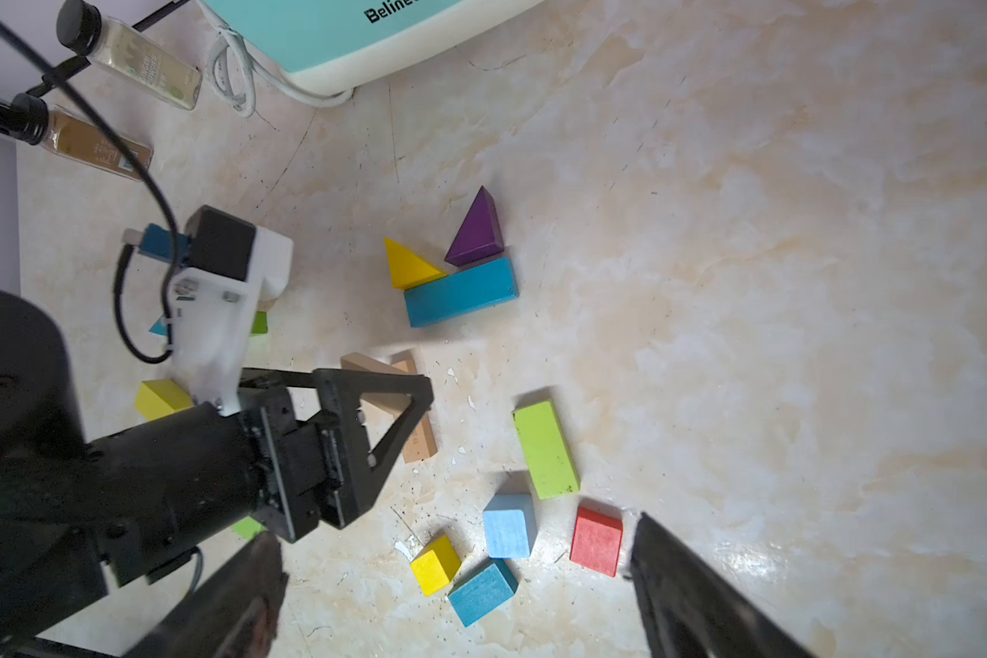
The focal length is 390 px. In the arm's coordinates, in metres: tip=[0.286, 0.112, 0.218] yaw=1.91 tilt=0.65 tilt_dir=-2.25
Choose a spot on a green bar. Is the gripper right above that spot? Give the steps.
Green bar: at (535, 421)
Spot straight below the gripper: (567, 427)
Offset right in the image ≈ -0.021 m
Offset up in the image ≈ 0.005 m
Image right, in the arm's axes = (cos(yaw), sin(yaw)) = (cos(1.91), sin(1.91)) = (-0.333, 0.943)
Image up, in the arm's axes = (-sin(yaw), cos(yaw)) = (-0.943, -0.333)
Move = offset right × image right + offset up × image up = -0.021 × (-0.333, 0.943) + 0.005 × (-0.943, -0.333) = (0.002, -0.021) m
Goal = tip + move = (0.286, 0.112) + (0.002, -0.021) = (0.288, 0.091) m
Length of the move = √(0.002² + (-0.021)²) = 0.021 m
Lined up (within 0.02 m)? 0.021 ≥ 0.02, so no
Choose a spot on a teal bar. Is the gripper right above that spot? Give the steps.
Teal bar: at (485, 286)
Spot straight below the gripper: (567, 427)
Offset right in the image ≈ -0.058 m
Offset up in the image ≈ 0.099 m
Image right, in the arm's axes = (cos(yaw), sin(yaw)) = (cos(1.91), sin(1.91)) = (-0.333, 0.943)
Image up, in the arm's axes = (-sin(yaw), cos(yaw)) = (-0.943, -0.333)
Move = offset right × image right + offset up × image up = -0.058 × (-0.333, 0.943) + 0.099 × (-0.943, -0.333) = (-0.074, -0.088) m
Goal = tip + move = (0.286, 0.112) + (-0.074, -0.088) = (0.212, 0.024) m
Length of the move = √((-0.074)² + (-0.088)²) = 0.115 m
Lined up (within 0.02 m)? 0.115 ≥ 0.02, so no
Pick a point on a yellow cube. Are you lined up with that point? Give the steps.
Yellow cube: at (434, 568)
Spot straight below the gripper: (567, 427)
Offset right in the image ≈ -0.096 m
Offset up in the image ≈ -0.101 m
Image right, in the arm's axes = (cos(yaw), sin(yaw)) = (cos(1.91), sin(1.91)) = (-0.333, 0.943)
Image up, in the arm's axes = (-sin(yaw), cos(yaw)) = (-0.943, -0.333)
Move = offset right × image right + offset up × image up = -0.096 × (-0.333, 0.943) + (-0.101) × (-0.943, -0.333) = (0.127, -0.057) m
Goal = tip + move = (0.286, 0.112) + (0.127, -0.057) = (0.413, 0.055) m
Length of the move = √(0.127² + (-0.057)²) = 0.139 m
Lined up (within 0.02 m)? 0.139 ≥ 0.02, so no
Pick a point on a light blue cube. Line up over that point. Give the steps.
Light blue cube: at (508, 515)
Spot straight below the gripper: (567, 427)
Offset right in the image ≈ -0.037 m
Offset up in the image ≈ -0.055 m
Image right, in the arm's axes = (cos(yaw), sin(yaw)) = (cos(1.91), sin(1.91)) = (-0.333, 0.943)
Image up, in the arm's axes = (-sin(yaw), cos(yaw)) = (-0.943, -0.333)
Move = offset right × image right + offset up × image up = -0.037 × (-0.333, 0.943) + (-0.055) × (-0.943, -0.333) = (0.064, -0.017) m
Goal = tip + move = (0.286, 0.112) + (0.064, -0.017) = (0.350, 0.095) m
Length of the move = √(0.064² + (-0.017)²) = 0.066 m
Lined up before the move (within 0.02 m)? 0.066 ≥ 0.02, so no
